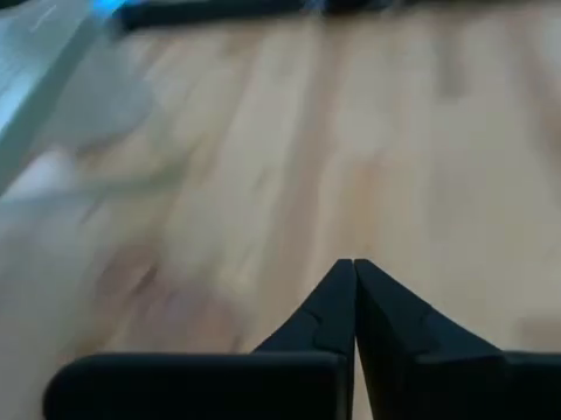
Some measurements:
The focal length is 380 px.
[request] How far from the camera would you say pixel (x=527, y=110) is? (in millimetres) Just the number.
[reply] 350
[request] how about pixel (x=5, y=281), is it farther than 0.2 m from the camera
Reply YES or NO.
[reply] YES.
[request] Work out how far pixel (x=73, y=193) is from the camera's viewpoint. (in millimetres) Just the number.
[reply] 407
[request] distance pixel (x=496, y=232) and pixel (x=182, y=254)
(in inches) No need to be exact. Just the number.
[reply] 10
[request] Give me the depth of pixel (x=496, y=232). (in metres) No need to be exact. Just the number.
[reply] 0.27
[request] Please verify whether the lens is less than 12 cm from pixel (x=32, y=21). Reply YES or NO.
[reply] NO.
